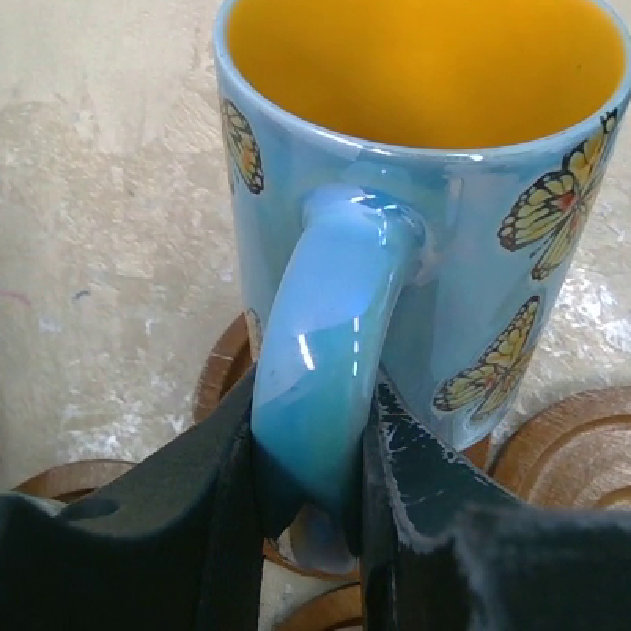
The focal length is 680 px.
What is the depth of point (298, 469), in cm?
9.5
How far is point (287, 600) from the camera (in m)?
0.08
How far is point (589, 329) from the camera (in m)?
0.26
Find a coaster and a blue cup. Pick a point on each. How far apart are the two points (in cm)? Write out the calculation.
Coaster: pixel (627, 449), depth: about 24.0 cm
Blue cup: pixel (427, 68), depth: about 17.9 cm
Difference across the image: about 14.1 cm
Depth difference = 24.0 - 17.9 = 6.1 cm
Straight-line distance = sqrt(difference across the image^2 + depth difference^2) = sqrt(14.1^2 + 6.1^2) = 15.4 cm
